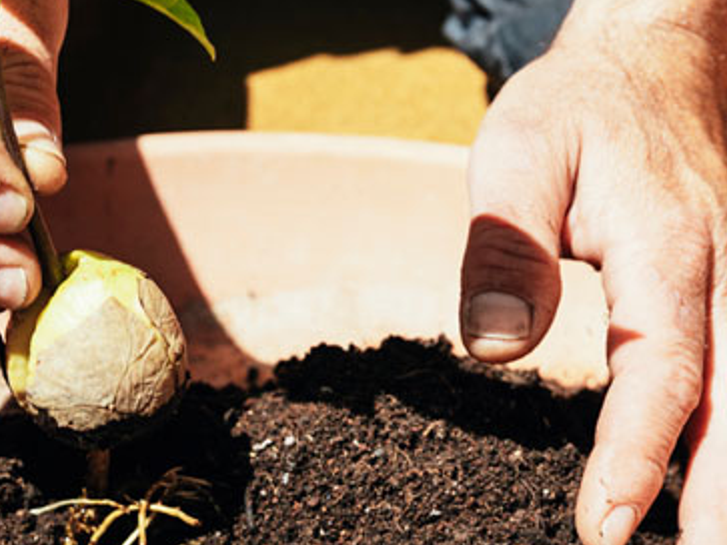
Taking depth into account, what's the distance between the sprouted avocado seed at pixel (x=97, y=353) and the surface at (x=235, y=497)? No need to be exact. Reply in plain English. distance from the sprouted avocado seed at pixel (x=97, y=353) to the surface at (x=235, y=497) is roughly 83mm
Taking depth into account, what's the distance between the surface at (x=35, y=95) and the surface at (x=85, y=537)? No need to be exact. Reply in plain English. distance from the surface at (x=35, y=95) to the surface at (x=85, y=537) is roughly 129mm
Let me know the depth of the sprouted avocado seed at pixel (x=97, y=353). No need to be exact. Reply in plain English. The sprouted avocado seed at pixel (x=97, y=353) has a depth from the camera of 480mm.
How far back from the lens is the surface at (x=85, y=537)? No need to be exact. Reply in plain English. From where the picture was taken, the surface at (x=85, y=537) is about 531mm away.
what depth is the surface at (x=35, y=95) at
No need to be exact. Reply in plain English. From the look of it, the surface at (x=35, y=95) is 506mm from the camera.
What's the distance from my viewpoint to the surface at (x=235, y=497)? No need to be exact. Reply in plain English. The z-distance from the camera to the surface at (x=235, y=497) is 540mm.
